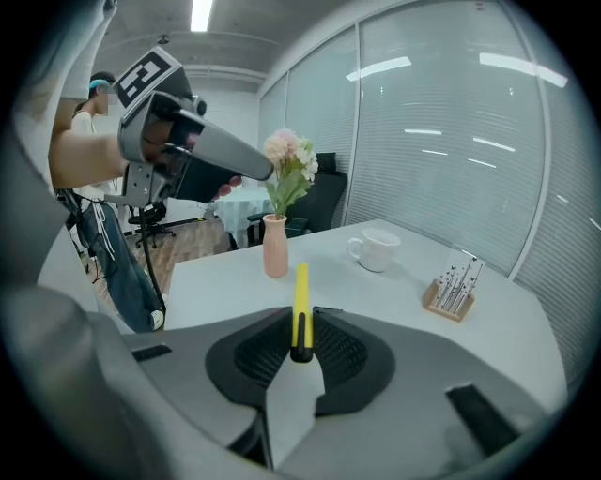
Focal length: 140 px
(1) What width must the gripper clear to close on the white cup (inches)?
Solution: 4.2 inches
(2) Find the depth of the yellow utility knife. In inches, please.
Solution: 3.6 inches
